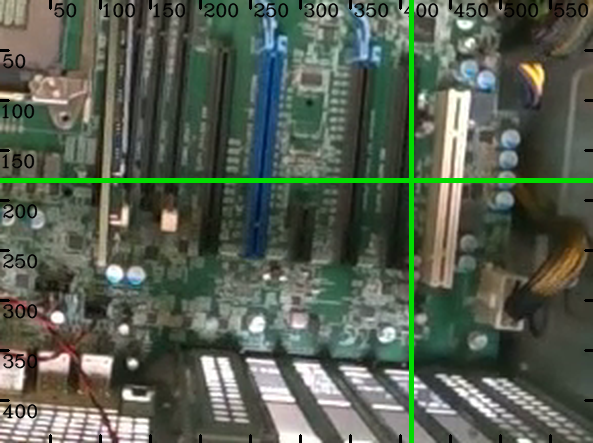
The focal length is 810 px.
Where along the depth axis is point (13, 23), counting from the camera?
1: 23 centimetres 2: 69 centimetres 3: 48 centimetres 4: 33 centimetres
4
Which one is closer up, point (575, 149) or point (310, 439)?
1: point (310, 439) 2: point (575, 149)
1
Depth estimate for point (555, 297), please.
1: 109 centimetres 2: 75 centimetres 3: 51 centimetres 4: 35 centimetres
4
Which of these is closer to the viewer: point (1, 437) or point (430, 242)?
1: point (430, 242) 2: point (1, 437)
2
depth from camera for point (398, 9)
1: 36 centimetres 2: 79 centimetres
1
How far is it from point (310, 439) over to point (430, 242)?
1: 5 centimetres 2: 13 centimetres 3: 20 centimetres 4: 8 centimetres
2
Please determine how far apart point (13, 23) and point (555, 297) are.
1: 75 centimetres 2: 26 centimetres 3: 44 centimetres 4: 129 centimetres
2
